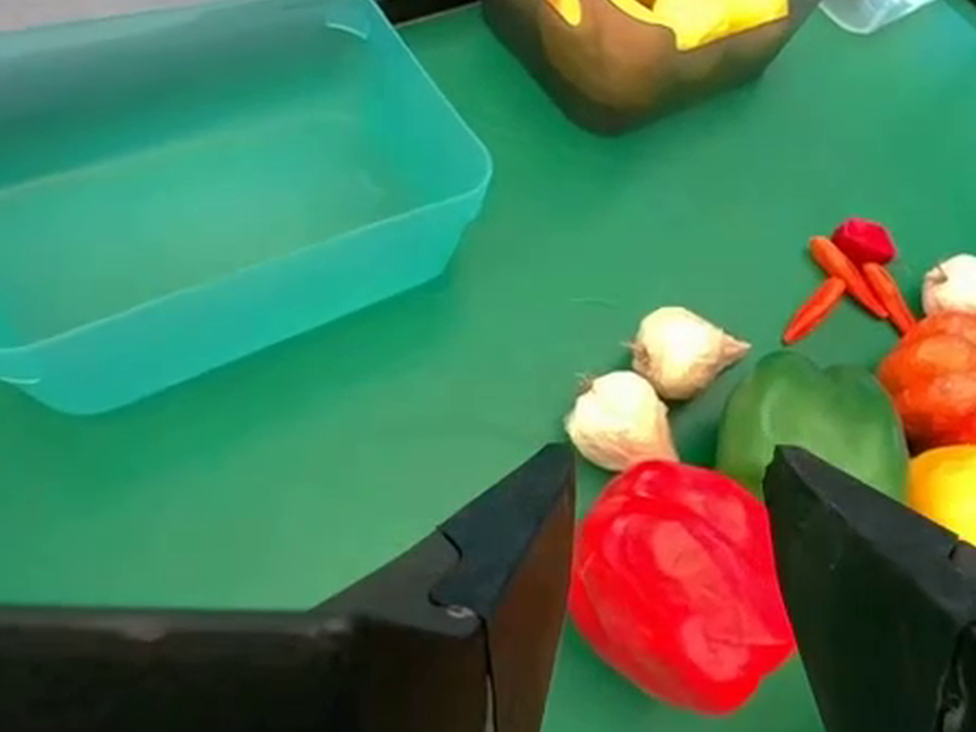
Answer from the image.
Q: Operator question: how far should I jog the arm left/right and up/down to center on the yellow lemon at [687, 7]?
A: right 0.044m and up 0.108m
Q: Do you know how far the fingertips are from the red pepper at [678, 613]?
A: 0.127m
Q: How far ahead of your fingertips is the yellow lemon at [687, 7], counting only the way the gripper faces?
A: 0.353m
